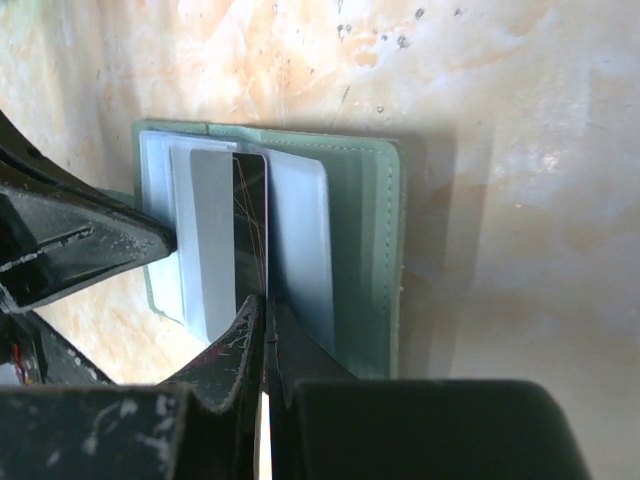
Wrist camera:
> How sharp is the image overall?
Slightly soft and blurry
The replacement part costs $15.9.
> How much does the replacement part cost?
$15.9
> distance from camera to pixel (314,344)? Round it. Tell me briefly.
Pixel (314,344) sits about 4 inches away.
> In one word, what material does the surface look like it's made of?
Stone
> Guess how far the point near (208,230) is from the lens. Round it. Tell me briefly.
Depth: 7 inches.
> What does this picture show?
Black gripper fingers reach toward a green, wallet-like item with pale blue and grey layers and a dark strip, lying on a mottled beige surface.
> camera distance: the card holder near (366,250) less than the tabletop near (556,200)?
nope
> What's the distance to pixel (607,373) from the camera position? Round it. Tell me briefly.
Roughly 4 inches.
